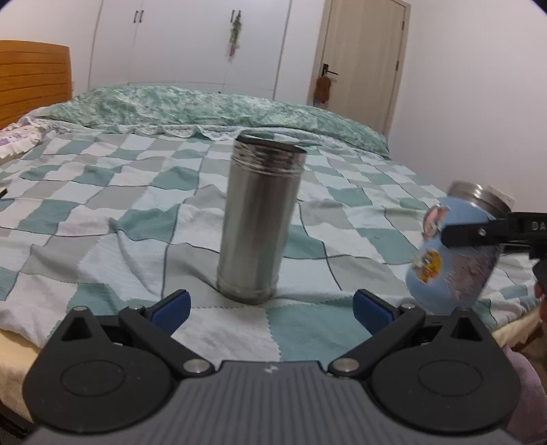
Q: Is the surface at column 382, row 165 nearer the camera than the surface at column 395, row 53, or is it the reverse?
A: the surface at column 382, row 165
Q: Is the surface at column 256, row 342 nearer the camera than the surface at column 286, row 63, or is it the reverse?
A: the surface at column 256, row 342
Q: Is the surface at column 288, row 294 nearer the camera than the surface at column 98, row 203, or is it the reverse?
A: the surface at column 288, row 294
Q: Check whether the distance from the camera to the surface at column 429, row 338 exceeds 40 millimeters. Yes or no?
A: yes
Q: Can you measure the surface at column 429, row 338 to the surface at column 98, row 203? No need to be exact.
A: approximately 483 millimeters
